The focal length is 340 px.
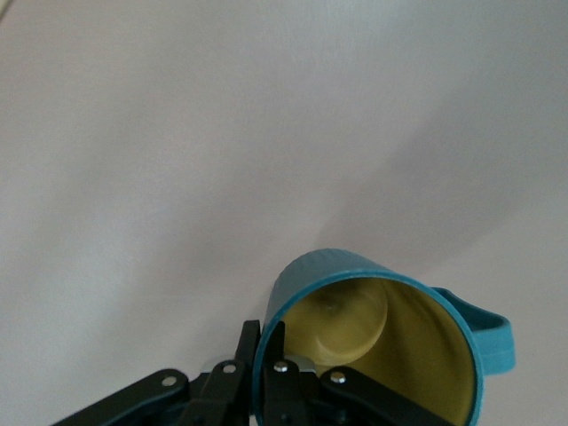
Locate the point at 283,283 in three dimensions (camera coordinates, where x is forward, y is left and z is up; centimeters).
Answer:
(15.8, 0.1, -3.2)

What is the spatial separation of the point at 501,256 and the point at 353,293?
5.93 inches

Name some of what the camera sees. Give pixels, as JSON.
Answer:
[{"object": "dark teal cup", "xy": [342, 266]}]

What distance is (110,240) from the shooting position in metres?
0.29

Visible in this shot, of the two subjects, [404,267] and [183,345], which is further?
[183,345]

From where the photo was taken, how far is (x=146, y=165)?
0.887 ft

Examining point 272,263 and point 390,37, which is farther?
point 272,263

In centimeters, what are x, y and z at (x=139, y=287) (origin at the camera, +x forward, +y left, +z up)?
(29.3, 12.6, -6.2)

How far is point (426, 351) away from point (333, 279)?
0.07 m

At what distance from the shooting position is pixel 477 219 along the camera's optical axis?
26.4 centimetres

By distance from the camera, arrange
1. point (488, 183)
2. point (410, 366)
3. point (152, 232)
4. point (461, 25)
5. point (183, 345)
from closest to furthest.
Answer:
1. point (410, 366)
2. point (461, 25)
3. point (488, 183)
4. point (152, 232)
5. point (183, 345)

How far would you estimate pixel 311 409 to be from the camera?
0.319 feet

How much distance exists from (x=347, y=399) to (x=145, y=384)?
6.2 centimetres

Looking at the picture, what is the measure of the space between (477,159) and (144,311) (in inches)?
11.73

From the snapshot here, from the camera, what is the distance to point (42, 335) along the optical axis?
1.015 feet

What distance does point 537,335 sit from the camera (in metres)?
0.28

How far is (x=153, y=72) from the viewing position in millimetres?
255

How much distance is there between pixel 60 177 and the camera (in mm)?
277
